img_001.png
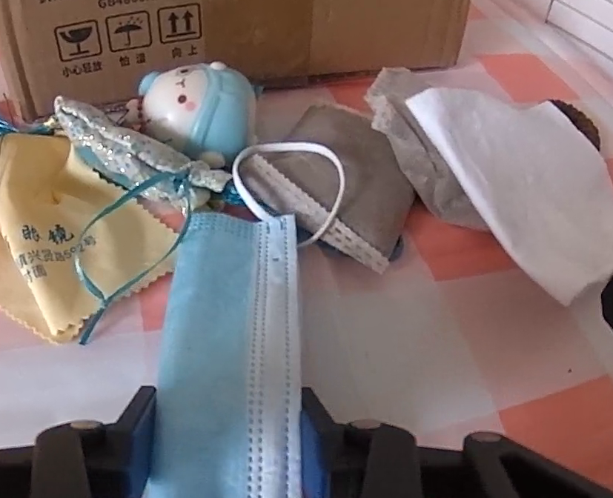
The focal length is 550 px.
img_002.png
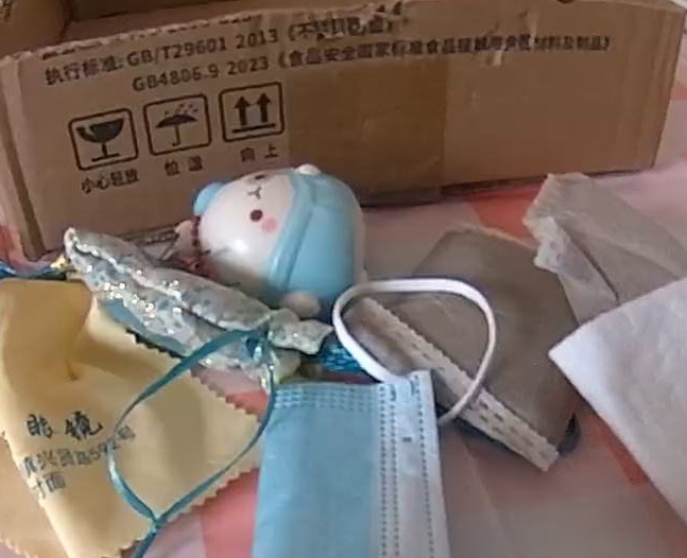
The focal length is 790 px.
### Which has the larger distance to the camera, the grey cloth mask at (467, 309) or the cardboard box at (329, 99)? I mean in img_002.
cardboard box

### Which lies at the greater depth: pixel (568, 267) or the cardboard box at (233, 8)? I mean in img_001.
cardboard box at (233, 8)

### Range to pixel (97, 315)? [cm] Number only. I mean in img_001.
17.9

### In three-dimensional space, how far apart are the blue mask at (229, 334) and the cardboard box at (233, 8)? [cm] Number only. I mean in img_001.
16.7

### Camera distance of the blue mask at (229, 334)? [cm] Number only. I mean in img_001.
15.5

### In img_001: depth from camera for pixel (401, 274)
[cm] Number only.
21.0

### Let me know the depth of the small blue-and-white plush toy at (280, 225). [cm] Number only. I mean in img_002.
21.5

